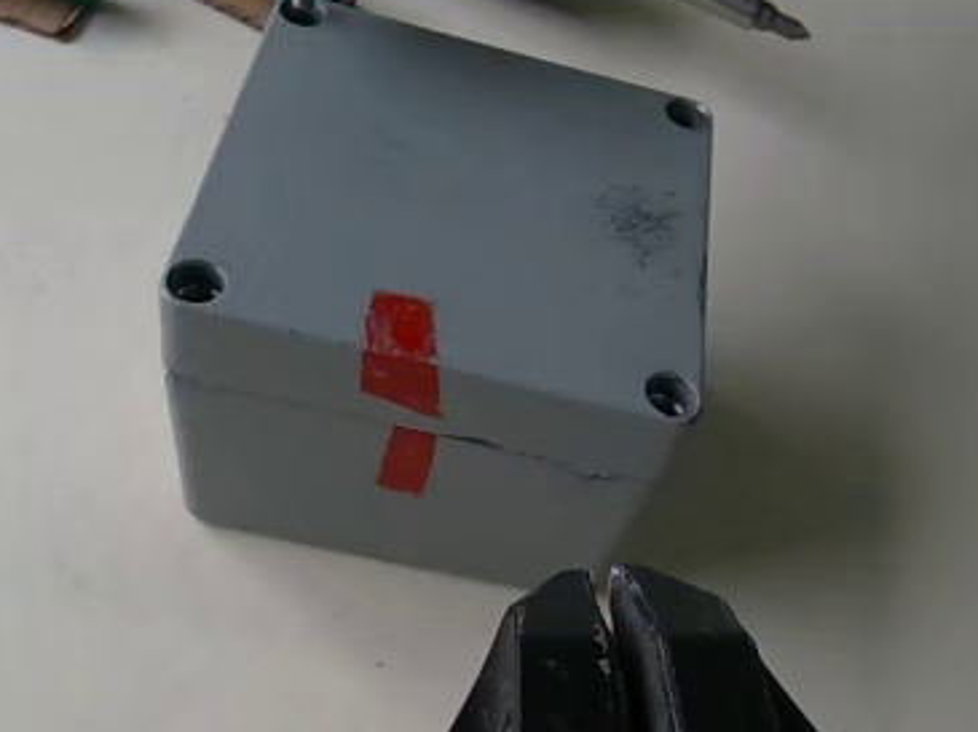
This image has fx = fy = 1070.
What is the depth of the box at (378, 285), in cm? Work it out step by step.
Actual span ~ 7.5 cm
Endpoints: (178, 244), (703, 353)
Apparent span = sqrt((703 - 178)**2 + (353 - 244)**2) = 536 px
Depth = focal length * actual span / apparent span = 1070 * 7.5 / 536 = 15.0 cm
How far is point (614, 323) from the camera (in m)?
0.15
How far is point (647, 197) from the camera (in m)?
0.17
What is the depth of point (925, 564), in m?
0.22
